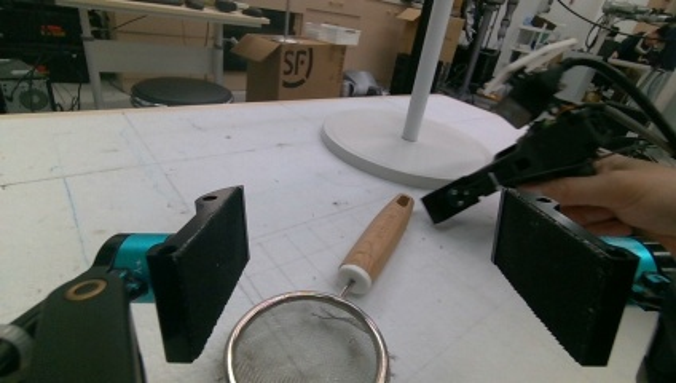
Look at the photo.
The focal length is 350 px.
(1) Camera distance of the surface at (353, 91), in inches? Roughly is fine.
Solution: 100 in.
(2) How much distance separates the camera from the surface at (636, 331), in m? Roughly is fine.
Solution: 0.22 m.
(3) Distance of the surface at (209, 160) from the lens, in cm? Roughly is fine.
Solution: 32 cm.
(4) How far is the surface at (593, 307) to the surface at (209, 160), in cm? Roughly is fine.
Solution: 31 cm.
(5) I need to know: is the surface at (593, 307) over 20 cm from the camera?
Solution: Nope.
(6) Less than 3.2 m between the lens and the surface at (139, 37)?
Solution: Yep.
